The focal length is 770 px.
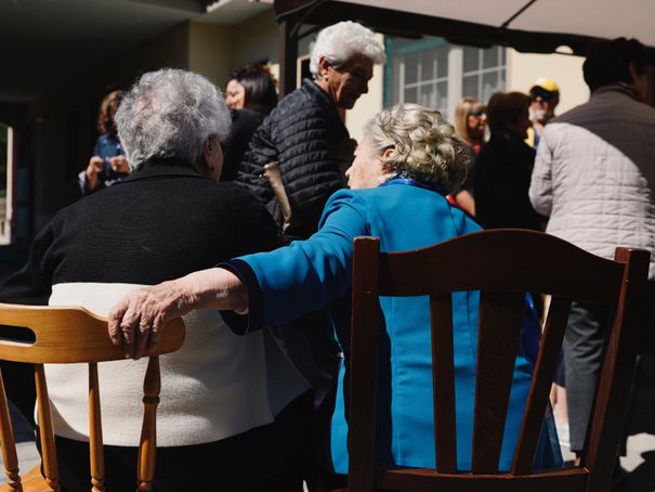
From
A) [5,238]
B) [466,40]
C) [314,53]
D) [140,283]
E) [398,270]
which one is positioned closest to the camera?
[398,270]

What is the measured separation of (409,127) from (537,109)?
12.2 ft

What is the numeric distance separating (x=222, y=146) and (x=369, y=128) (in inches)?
20.4

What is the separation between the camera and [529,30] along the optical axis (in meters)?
4.95

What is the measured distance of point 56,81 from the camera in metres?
18.8

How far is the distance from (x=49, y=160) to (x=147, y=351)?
63.9 feet

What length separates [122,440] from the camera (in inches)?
60.7

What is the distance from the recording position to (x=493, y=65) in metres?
7.67

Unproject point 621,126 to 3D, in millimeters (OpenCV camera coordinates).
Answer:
(1183, -481, 3084)

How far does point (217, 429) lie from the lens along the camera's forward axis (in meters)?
1.60

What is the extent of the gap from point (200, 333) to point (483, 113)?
4.10 metres

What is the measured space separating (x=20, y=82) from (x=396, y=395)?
65.3 feet

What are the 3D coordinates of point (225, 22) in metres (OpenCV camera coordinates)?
(-1.66, -3.64, 12.44)

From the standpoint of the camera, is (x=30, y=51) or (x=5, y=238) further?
(x=5, y=238)

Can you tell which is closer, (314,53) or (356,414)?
(356,414)

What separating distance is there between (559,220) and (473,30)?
6.72 ft

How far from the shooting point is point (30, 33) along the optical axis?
13380 millimetres

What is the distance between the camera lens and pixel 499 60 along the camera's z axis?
24.8 ft

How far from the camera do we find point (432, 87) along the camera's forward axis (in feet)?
28.0

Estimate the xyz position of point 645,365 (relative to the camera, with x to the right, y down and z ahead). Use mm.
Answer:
(2447, 920, 5916)

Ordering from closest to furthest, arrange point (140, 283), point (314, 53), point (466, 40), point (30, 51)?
point (140, 283), point (314, 53), point (466, 40), point (30, 51)

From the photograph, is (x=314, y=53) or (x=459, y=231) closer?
(x=459, y=231)

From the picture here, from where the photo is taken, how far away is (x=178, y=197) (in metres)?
1.63
